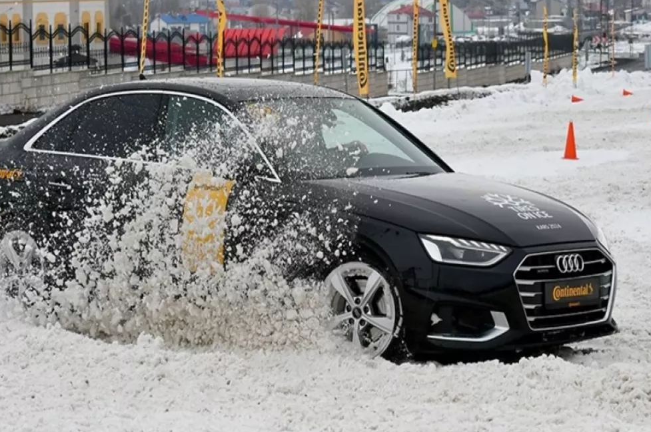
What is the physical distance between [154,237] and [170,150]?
586 mm

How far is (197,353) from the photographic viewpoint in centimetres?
687

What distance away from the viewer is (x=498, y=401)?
19.4 ft

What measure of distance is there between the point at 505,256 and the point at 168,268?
73.5 inches

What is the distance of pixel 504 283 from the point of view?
261 inches

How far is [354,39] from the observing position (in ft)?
113

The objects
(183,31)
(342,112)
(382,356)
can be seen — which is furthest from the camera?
(183,31)

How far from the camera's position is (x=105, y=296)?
296 inches

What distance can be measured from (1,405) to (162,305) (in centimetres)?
152

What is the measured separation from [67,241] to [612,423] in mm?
3578

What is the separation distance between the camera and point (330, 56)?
5324cm

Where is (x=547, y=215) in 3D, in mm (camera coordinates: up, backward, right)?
(4, -7104, 1191)

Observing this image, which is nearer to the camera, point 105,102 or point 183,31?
point 105,102

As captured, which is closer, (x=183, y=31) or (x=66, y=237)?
(x=66, y=237)

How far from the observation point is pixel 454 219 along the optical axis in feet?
22.2

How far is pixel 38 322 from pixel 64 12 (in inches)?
2743

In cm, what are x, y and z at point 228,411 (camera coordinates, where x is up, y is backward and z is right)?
(-87, -587, -43)

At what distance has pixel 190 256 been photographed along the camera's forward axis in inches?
284

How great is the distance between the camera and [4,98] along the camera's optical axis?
36.1 metres

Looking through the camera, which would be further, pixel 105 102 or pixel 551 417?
pixel 105 102

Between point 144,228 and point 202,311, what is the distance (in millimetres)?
615

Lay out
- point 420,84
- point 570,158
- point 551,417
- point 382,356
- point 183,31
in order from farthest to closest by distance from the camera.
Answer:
point 420,84 > point 183,31 > point 570,158 > point 382,356 > point 551,417

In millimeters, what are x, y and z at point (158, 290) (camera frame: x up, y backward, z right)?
(-411, -7273, -918)
